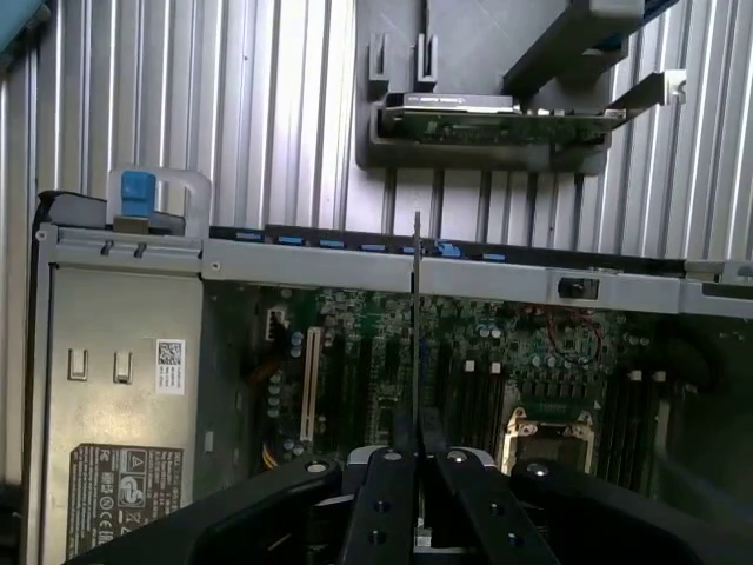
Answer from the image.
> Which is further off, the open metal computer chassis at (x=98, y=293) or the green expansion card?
the green expansion card
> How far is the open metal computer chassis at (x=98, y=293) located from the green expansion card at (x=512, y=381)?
roughly 30.1 centimetres
